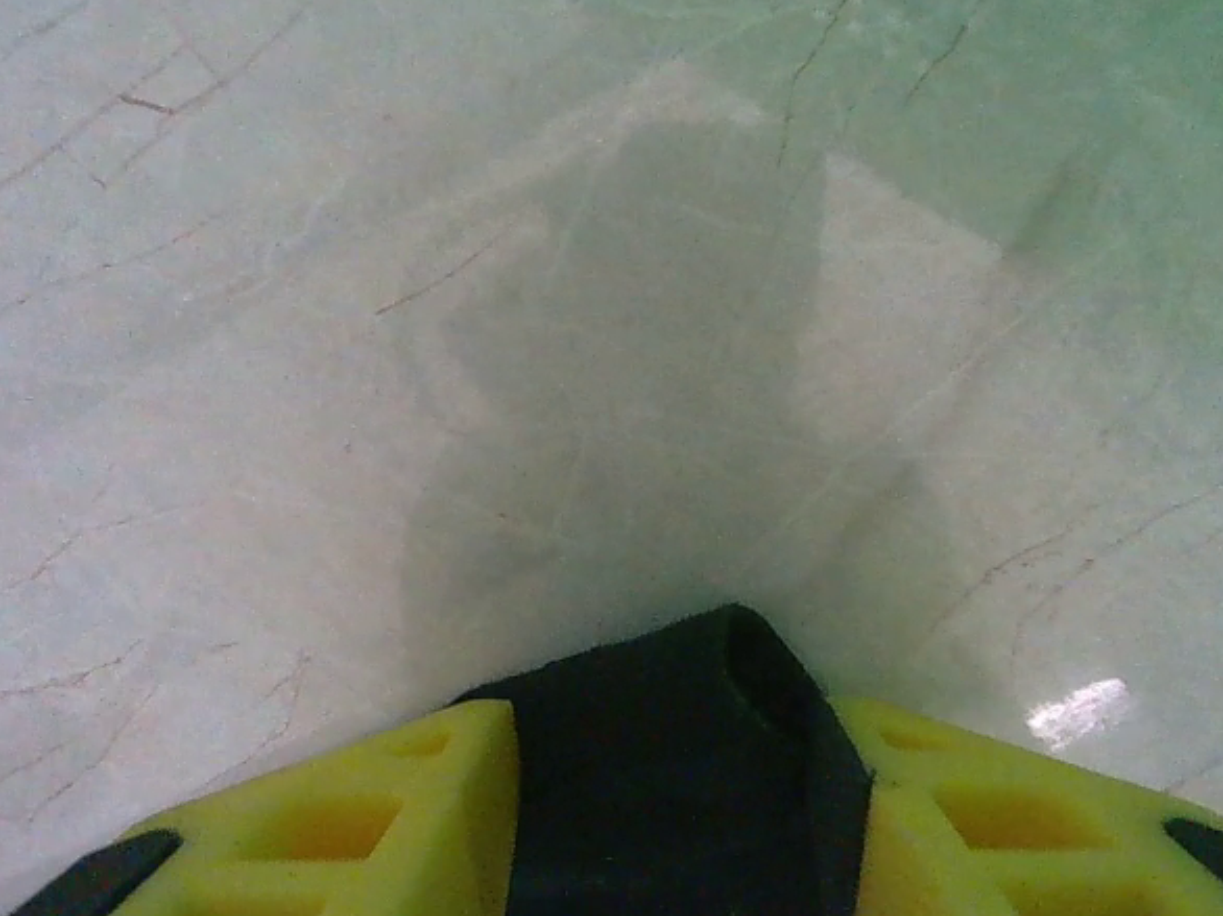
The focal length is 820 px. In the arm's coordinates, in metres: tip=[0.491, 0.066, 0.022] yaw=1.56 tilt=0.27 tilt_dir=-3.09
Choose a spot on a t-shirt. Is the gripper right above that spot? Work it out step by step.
T-shirt: pixel (670, 743)
Going straight down, the gripper lands at: (662, 741)
Error right in the picture: about 0.001 m
Error up in the picture: about 0.000 m
Picture right, in the arm's axes = (cos(yaw), sin(yaw)) = (cos(1.56), sin(1.56)) = (0.011, 1.000)
Picture up, in the arm's axes = (-sin(yaw), cos(yaw)) = (-1.000, 0.011)
Move = error right * picture right + error up * picture up = 0.001 * (0.011, 1.000) + 0.000 * (-1.000, 0.011) = (0.000, 0.001) m
Goal = tip + move = (0.491, 0.066) + (0.000, 0.001) = (0.491, 0.067) m
Distance to move = sqrt(0.000^2 + 0.001^2) = 0.001 m
Lined up (within 0.02 m)? 0.001 < 0.02, so yes
